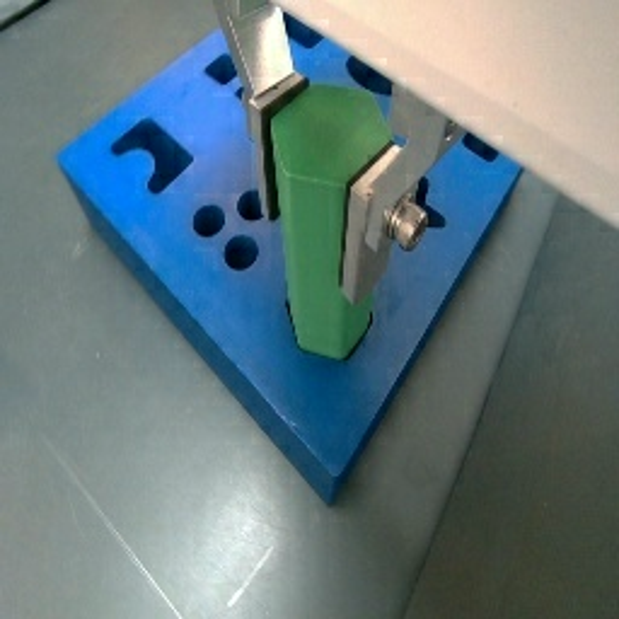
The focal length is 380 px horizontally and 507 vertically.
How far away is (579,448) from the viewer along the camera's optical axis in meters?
0.180

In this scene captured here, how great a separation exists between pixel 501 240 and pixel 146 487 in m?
0.268

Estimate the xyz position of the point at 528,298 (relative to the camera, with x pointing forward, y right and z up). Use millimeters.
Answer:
(251, 151, 5)

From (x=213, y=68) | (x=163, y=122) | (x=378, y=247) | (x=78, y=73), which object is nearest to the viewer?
(x=378, y=247)

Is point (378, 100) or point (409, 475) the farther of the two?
point (378, 100)

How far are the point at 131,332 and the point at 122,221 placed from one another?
0.057m

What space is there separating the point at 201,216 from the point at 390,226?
0.477ft

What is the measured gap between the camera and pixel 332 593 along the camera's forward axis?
7.47 inches

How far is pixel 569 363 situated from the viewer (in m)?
0.206

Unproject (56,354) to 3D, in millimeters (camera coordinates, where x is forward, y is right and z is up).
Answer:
(243, -160, -22)

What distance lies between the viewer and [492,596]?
0.172 m

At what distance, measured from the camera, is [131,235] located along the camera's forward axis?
0.220 m

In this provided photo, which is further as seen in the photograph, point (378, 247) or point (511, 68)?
point (378, 247)

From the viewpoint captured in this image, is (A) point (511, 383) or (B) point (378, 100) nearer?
(A) point (511, 383)

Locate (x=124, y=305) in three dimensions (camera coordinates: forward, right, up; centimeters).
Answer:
(25.7, -12.2, 0.2)

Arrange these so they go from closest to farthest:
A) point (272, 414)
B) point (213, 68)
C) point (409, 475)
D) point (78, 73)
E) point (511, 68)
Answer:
point (511, 68) → point (272, 414) → point (409, 475) → point (213, 68) → point (78, 73)

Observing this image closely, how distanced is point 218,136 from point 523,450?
0.231 m

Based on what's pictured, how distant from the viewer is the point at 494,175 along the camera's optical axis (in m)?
0.244

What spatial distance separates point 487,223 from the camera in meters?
0.228

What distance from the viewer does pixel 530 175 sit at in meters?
0.301

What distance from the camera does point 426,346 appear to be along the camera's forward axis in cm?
24.2

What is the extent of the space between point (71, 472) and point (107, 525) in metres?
0.034

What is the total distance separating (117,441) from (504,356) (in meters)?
0.239
